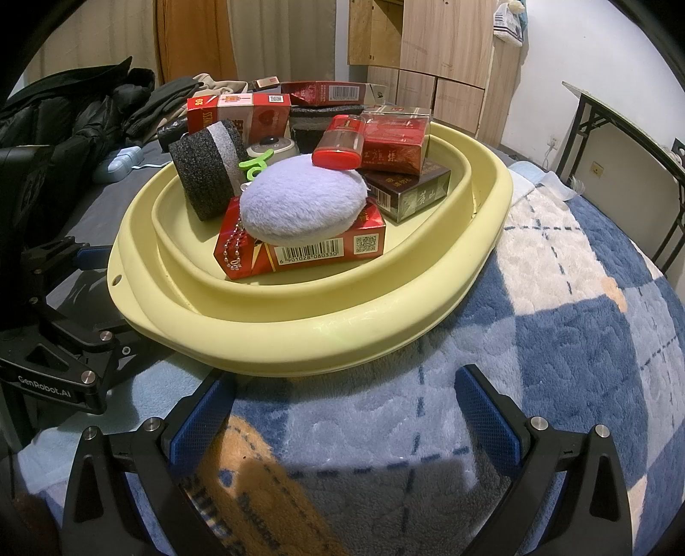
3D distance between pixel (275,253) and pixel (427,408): 99 mm
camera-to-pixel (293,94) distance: 177 mm
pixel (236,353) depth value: 74 mm
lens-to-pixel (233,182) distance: 150 mm
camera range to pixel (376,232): 124 mm
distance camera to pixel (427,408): 93 mm
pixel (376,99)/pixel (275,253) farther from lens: pixel (376,99)
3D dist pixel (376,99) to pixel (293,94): 77 mm
